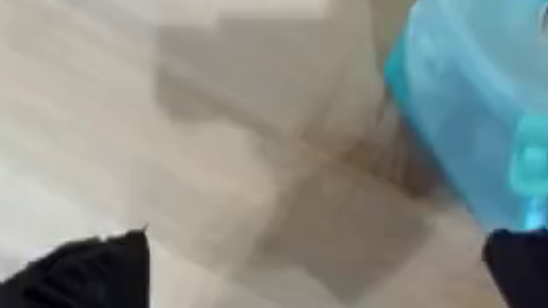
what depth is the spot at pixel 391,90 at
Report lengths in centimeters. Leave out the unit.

37.6

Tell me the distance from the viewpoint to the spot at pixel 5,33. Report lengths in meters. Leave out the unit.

0.371

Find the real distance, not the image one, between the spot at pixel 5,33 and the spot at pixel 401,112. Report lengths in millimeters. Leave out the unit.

205

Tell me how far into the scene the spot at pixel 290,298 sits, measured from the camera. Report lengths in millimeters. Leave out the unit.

418

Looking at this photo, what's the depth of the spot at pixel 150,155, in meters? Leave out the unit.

0.392

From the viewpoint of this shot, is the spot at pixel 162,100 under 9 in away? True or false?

false

